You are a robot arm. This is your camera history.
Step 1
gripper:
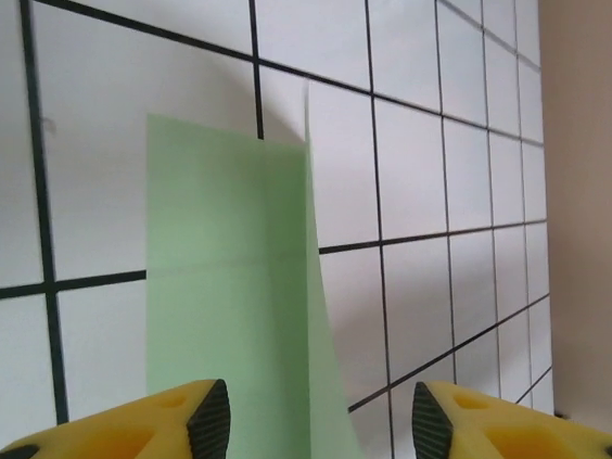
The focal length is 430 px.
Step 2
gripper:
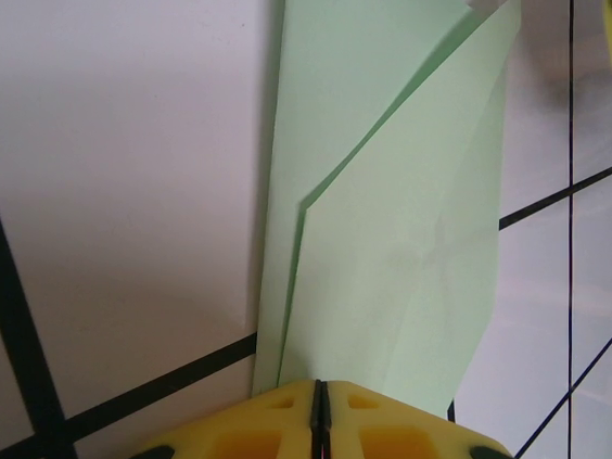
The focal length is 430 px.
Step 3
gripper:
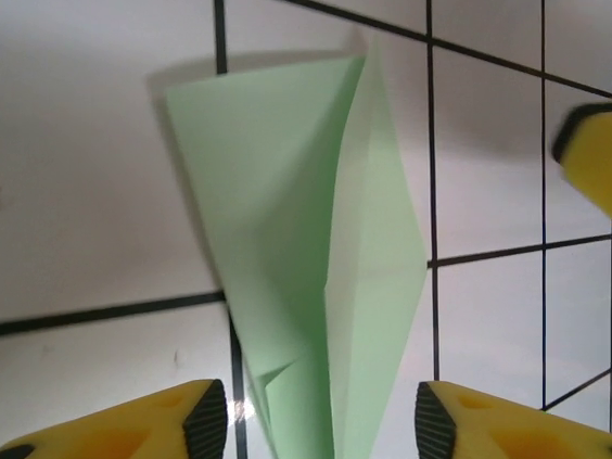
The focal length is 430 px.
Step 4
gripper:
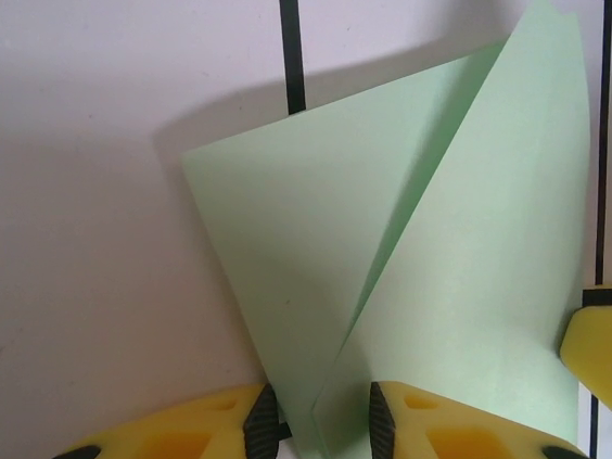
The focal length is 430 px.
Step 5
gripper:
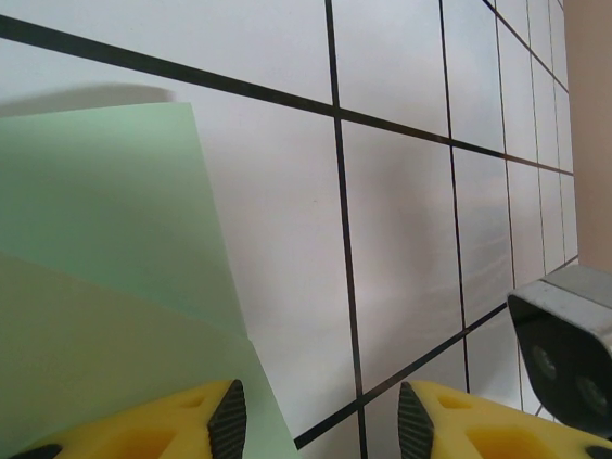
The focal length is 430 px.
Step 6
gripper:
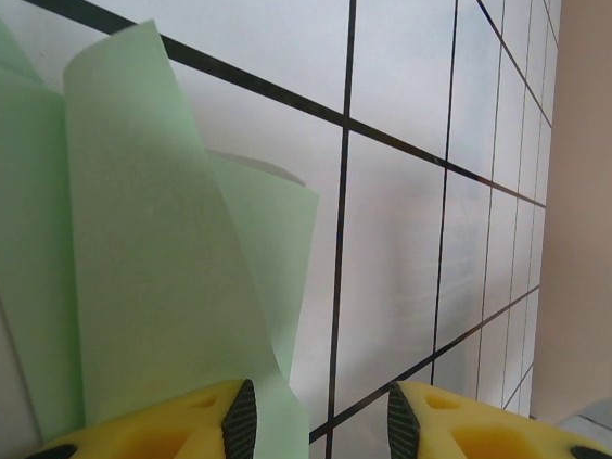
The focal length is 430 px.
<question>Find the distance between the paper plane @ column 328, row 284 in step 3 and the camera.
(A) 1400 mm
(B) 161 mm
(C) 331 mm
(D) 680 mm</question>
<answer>(B)</answer>
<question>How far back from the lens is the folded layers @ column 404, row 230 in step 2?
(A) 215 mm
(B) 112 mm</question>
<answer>(B)</answer>
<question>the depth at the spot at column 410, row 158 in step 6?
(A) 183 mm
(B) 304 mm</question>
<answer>(A)</answer>
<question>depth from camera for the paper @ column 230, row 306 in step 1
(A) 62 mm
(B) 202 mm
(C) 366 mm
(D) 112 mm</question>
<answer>(B)</answer>
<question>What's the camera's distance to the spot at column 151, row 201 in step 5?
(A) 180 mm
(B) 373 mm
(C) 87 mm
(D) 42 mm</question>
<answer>(C)</answer>
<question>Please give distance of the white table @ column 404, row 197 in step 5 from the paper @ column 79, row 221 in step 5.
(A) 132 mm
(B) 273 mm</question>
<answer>(A)</answer>
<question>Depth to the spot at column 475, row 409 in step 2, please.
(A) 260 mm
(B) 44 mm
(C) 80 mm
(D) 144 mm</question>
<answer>(D)</answer>
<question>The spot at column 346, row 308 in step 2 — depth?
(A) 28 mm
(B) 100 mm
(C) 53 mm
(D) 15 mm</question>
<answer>(B)</answer>
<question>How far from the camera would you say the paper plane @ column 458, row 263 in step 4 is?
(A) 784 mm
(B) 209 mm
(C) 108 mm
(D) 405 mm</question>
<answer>(C)</answer>
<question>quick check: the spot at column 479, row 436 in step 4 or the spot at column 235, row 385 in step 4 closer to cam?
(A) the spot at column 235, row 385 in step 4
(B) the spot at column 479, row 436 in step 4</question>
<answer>(B)</answer>
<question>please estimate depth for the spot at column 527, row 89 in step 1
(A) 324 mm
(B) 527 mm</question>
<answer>(B)</answer>
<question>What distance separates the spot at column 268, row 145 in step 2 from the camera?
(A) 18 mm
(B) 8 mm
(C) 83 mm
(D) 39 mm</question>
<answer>(C)</answer>
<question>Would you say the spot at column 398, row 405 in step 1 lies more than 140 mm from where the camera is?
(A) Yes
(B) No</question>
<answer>(A)</answer>
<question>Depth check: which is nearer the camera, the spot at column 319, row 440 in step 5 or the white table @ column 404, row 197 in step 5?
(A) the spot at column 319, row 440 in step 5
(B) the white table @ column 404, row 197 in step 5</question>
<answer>(A)</answer>
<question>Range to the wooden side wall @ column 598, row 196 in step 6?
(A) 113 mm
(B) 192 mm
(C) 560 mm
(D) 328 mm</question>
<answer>(C)</answer>
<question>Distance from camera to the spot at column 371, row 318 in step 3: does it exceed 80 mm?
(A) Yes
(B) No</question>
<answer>(A)</answer>
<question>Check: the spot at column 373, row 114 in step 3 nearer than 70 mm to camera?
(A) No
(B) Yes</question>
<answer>(A)</answer>
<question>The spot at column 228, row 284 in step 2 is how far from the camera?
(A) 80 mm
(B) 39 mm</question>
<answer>(A)</answer>
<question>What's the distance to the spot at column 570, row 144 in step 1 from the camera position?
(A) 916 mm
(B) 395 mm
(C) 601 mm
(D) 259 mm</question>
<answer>(C)</answer>
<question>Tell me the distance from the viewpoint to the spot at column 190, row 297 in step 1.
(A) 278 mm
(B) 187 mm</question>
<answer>(B)</answer>
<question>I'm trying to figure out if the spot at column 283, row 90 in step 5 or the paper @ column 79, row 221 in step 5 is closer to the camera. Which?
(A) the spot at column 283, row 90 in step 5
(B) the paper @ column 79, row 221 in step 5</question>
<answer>(B)</answer>
